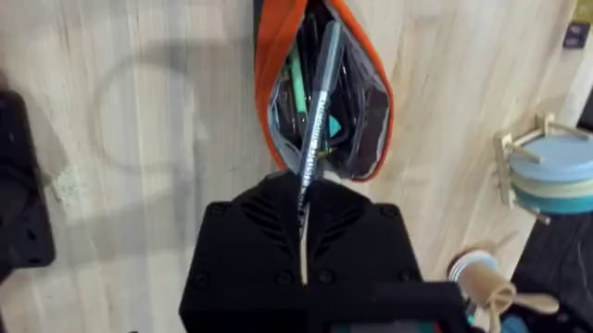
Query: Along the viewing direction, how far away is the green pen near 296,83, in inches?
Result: 13.4 inches
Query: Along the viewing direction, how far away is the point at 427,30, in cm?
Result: 38.9 centimeters
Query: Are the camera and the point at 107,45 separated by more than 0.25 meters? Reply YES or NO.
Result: YES
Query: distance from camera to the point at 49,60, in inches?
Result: 12.4 inches
